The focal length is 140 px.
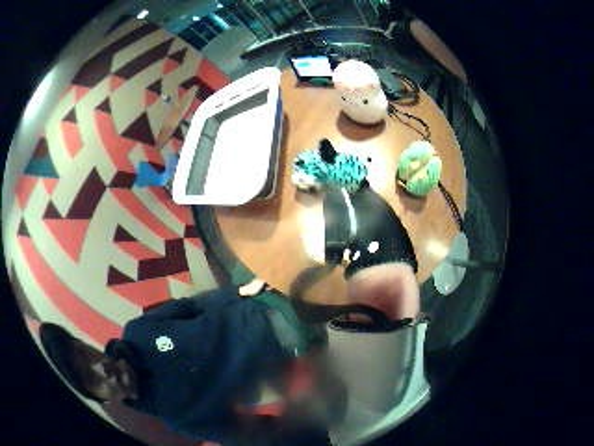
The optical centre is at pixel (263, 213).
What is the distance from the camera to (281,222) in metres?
0.324

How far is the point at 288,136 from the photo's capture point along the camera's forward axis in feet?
1.138

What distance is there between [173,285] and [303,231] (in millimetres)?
1419

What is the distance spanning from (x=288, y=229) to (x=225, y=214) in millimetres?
198

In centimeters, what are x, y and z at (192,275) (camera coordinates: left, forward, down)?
(77.3, 138.8, 68.3)

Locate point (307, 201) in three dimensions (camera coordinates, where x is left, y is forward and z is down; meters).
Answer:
(-0.094, 0.301, -0.025)

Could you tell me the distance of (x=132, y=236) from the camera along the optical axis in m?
1.208

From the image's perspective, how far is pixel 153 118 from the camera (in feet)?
5.605

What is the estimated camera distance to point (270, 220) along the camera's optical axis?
0.339m

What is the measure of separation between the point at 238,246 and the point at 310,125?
36.6 cm

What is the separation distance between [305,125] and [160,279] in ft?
5.151

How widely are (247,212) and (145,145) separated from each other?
257.3cm

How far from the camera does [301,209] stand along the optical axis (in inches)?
12.02

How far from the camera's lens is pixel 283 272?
0.980 feet

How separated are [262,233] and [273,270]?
0.298 ft

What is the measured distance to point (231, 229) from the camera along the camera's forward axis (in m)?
0.396

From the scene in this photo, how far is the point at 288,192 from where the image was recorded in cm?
32.6

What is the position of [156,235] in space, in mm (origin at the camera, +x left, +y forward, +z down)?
(1287, 1481, 265)
